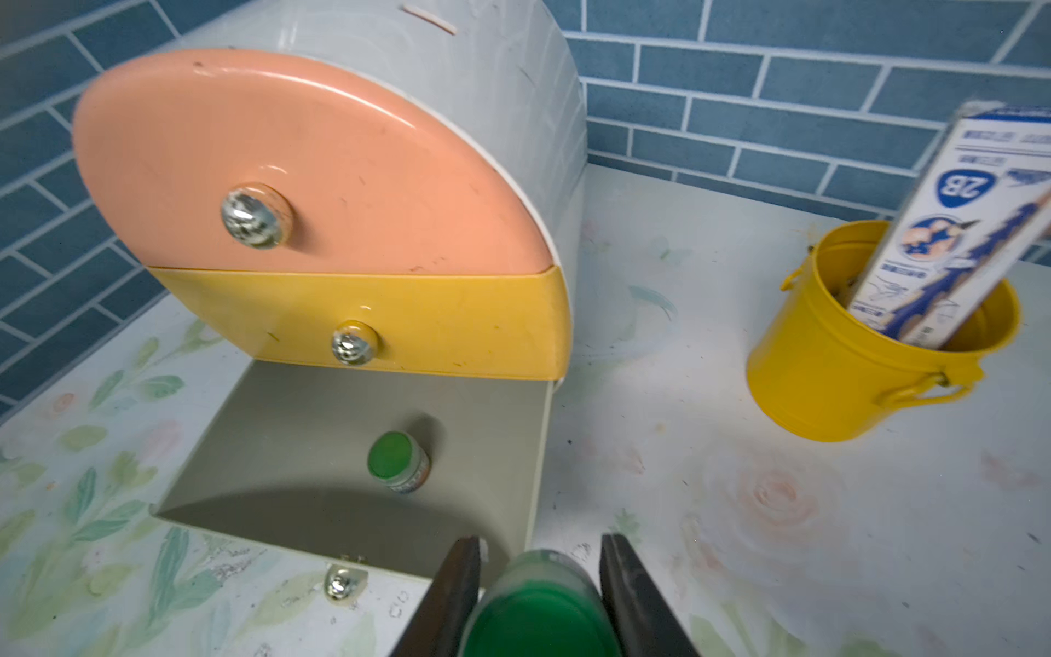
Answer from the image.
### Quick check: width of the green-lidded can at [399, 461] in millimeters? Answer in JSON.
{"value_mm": 44}

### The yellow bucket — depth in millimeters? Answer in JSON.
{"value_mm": 231}

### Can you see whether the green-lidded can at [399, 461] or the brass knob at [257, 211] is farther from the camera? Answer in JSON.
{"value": "green-lidded can"}

